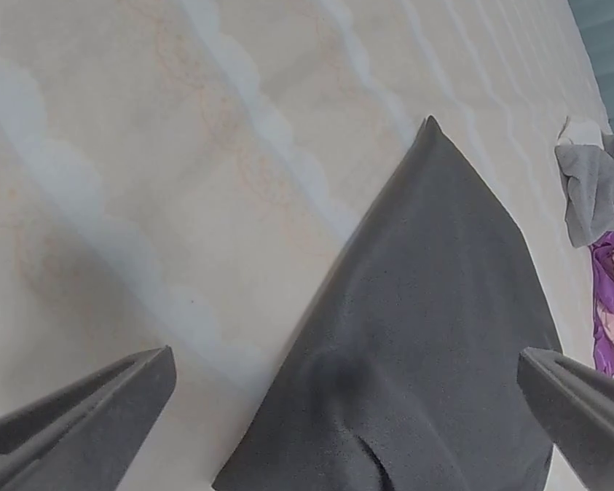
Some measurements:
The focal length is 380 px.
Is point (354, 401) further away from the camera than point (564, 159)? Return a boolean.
false
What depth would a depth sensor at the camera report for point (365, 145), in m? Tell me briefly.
Maybe 0.184 metres.
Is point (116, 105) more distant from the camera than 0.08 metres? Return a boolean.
true
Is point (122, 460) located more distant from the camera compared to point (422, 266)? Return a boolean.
false
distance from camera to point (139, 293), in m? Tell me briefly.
0.114 metres or so.
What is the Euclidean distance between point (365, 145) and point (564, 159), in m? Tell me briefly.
About 0.395 metres.
